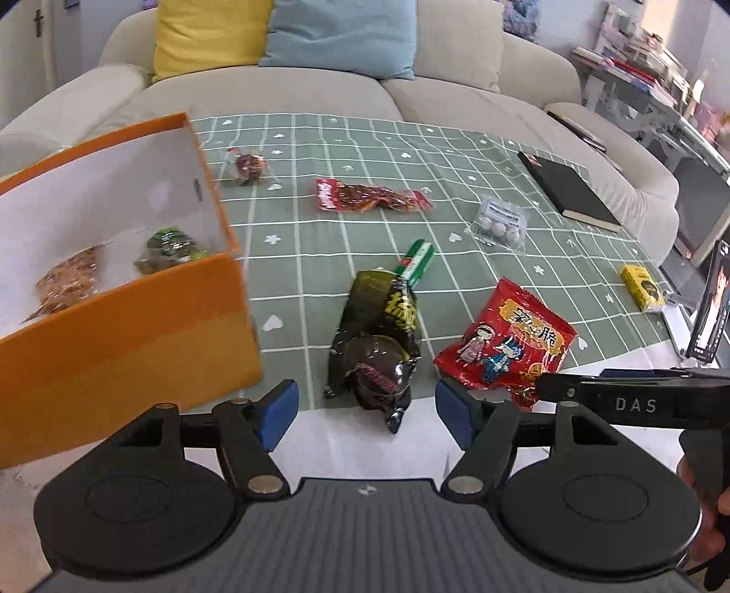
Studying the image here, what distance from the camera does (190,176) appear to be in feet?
0.93

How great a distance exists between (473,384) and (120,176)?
1.163 ft

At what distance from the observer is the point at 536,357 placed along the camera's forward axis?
0.23 meters

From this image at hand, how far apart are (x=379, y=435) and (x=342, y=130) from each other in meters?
0.49

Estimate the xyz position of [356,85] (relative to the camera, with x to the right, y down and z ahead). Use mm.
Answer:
(-27, -536, 707)

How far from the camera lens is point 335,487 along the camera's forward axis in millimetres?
60

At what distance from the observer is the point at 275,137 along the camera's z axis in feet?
1.55

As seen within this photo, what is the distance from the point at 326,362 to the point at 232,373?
0.07 meters

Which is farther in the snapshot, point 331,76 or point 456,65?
point 456,65

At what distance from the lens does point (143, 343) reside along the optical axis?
136 mm

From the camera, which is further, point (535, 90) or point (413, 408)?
point (535, 90)

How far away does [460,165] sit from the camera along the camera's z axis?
0.50 metres

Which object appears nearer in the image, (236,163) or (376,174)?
(236,163)

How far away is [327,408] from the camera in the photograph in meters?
0.22

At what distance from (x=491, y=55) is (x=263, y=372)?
123.3 centimetres

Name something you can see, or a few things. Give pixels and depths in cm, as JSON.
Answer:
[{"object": "green-wrapped snack", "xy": [171, 249], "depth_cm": 22.4}]

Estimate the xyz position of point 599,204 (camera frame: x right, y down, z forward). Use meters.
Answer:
(0.424, -0.184, 0.497)

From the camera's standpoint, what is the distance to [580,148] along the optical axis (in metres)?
0.76
